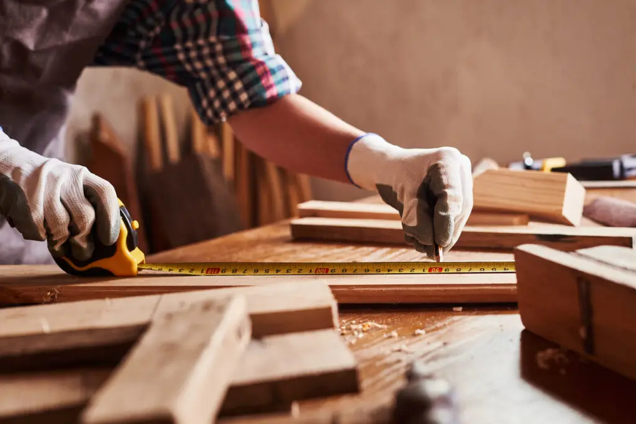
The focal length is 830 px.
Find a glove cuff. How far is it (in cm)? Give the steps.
Location: (369, 160)
Edge pixels: (354, 185), (381, 137)
Size in the image = √((381 - 354)² + (185 - 137)²) = 55 px
Actual size ≈ 5.6 cm
Distance from the camera = focal length × actual size / size in the image = 830 × 5.6 / 55 = 84.5 cm
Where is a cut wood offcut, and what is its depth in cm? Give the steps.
Location: (531, 194)
Edge pixels: (474, 187), (584, 201)
Size in the image = √((584 - 474)² + (201 - 187)²) = 111 px
Actual size ≈ 12.4 cm
Distance from the camera = focal length × actual size / size in the image = 830 × 12.4 / 111 = 92.7 cm
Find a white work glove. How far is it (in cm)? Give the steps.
Location: (417, 187)
Edge pixels: (354, 141), (465, 224)
Size in the image = √((465 - 354)² + (224 - 141)²) = 139 px
Actual size ≈ 12.8 cm
Distance from the camera = focal length × actual size / size in the image = 830 × 12.8 / 139 = 76.4 cm
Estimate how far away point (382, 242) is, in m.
0.898
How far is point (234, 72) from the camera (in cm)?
91.1
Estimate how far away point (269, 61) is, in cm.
91.4
